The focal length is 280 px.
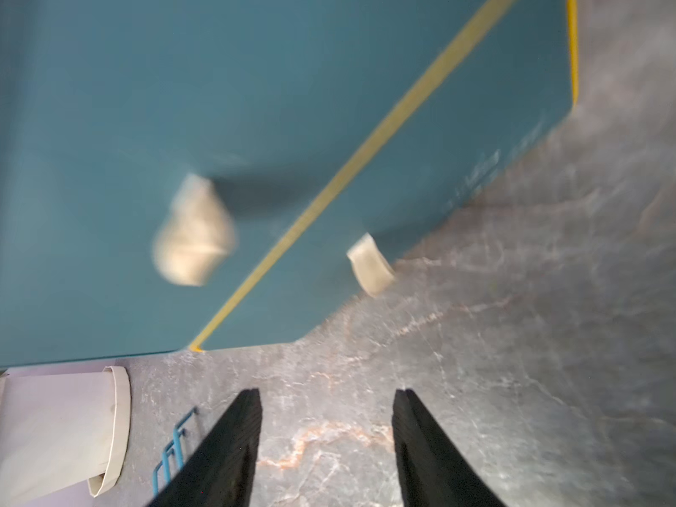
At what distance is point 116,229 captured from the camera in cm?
6.6

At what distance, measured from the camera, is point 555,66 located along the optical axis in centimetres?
9.0

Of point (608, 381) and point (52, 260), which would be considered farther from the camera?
point (608, 381)

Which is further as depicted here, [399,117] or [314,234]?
[314,234]

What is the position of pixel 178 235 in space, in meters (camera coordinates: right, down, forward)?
(-0.039, -0.004, 0.067)

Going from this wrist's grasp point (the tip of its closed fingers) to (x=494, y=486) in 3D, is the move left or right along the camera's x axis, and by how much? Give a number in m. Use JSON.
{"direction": "right", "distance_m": 0.065}

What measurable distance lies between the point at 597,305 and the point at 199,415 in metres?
0.301

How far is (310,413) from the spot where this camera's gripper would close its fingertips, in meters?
0.096

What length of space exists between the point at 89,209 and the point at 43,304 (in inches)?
1.51

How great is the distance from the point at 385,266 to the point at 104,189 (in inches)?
3.56

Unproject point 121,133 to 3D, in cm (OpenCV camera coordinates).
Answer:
(-4.1, -2.1, 5.1)

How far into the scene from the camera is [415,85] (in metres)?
0.072

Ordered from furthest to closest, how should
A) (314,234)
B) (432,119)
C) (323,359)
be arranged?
(323,359) > (314,234) > (432,119)

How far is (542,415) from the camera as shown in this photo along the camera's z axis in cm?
11.0

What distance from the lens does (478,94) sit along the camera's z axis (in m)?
0.084

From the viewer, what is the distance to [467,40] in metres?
0.069

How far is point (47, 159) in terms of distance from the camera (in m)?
0.049

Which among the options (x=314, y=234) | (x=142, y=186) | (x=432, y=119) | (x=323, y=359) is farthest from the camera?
(x=323, y=359)

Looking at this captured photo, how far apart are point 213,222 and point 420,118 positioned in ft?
0.205

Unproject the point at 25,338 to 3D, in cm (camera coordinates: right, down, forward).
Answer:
(-9.5, 2.4, 8.2)

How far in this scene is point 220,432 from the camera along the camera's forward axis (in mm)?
72

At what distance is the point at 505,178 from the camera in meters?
0.127

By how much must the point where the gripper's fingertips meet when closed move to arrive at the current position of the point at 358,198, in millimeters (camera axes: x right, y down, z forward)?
(12, -66, 2)

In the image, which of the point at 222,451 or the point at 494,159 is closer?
the point at 222,451

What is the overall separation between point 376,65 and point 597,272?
0.342ft

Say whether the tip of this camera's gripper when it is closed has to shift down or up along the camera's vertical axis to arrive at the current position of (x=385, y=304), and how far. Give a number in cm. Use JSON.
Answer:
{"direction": "up", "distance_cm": 2.3}

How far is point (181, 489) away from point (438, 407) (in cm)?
11.1
